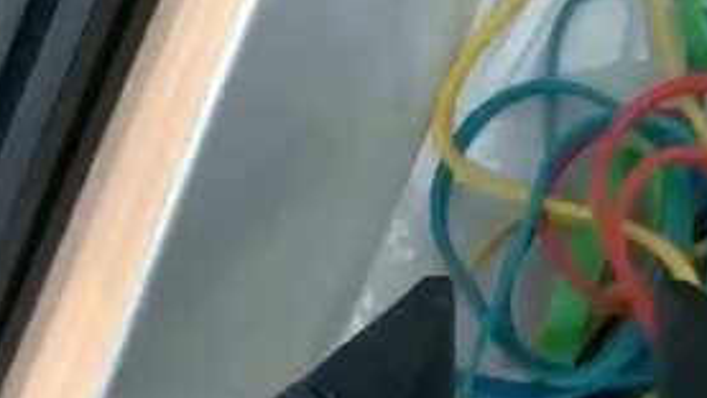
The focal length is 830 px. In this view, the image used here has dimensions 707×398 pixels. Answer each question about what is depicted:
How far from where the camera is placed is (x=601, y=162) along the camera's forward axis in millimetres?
128

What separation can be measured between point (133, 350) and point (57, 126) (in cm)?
9.2

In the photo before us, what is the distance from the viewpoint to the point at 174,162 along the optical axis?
17.6 centimetres

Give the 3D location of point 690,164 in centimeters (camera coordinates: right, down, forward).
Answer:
(5.2, -0.5, 12.1)

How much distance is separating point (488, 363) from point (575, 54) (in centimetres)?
5.8

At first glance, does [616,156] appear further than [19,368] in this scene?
No

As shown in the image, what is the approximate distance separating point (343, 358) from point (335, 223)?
0.194 ft

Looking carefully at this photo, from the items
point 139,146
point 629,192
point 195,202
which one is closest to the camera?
point 195,202

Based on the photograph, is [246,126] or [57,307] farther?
[57,307]

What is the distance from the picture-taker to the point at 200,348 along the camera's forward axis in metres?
0.111

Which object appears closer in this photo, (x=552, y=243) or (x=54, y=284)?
(x=552, y=243)

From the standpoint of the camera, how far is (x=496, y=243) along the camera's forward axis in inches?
5.87

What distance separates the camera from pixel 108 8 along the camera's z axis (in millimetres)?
171

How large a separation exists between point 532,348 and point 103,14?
0.106m

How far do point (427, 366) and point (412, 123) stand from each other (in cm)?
7.5

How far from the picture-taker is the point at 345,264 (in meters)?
0.154

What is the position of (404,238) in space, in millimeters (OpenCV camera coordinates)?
(10, 8, 159)

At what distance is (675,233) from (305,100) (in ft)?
0.193

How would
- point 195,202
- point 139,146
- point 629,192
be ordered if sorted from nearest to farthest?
point 195,202
point 629,192
point 139,146

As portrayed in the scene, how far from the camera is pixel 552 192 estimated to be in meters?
0.137

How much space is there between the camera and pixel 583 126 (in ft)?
0.454

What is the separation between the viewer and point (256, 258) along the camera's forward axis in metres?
0.116

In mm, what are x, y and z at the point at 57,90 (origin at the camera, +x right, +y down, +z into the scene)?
(-58, -22, 173)
